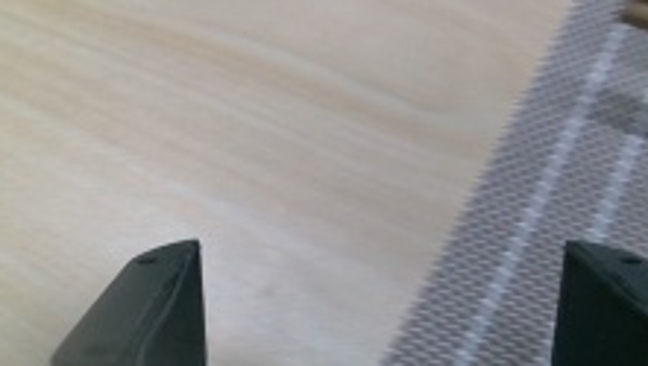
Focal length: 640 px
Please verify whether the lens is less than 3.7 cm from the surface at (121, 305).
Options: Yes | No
No
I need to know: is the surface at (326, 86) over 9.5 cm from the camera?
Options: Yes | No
Yes
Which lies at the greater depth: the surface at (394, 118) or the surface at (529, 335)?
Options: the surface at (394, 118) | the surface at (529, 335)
the surface at (394, 118)
